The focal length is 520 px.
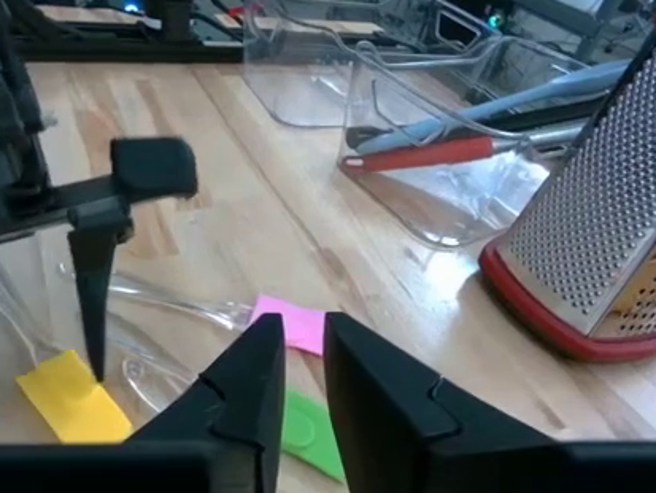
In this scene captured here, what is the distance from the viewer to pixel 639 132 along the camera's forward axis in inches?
12.03

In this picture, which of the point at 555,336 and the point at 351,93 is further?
the point at 351,93

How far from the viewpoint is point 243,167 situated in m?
0.452

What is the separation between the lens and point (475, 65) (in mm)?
581

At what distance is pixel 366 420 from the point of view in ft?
0.259

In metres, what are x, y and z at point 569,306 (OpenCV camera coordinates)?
(0.153, 0.038, 0.350)

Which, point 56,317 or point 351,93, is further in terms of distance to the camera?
point 351,93

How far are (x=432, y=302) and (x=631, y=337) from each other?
0.409 feet

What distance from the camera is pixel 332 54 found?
0.571 meters

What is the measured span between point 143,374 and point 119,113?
0.303 m

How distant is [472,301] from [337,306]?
10.5cm

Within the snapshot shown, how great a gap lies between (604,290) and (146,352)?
27.4 centimetres

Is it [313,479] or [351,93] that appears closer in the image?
[313,479]

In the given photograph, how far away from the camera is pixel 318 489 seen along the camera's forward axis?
24.7 cm

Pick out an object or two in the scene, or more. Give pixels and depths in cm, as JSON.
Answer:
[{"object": "yellow block", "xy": [73, 398], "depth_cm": 24.3}]

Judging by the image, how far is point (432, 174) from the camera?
50.7 centimetres

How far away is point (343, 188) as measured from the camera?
1.525ft

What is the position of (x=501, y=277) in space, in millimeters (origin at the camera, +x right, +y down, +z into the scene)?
(121, 22, 382)
